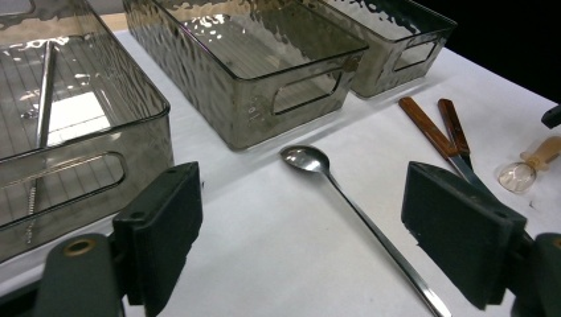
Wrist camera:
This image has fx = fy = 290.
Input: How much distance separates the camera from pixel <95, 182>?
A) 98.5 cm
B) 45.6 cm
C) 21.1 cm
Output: C
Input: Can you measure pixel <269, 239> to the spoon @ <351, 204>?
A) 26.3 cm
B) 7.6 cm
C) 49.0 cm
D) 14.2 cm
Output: B
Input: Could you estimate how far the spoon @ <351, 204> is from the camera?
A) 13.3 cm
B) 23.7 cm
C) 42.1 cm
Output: B
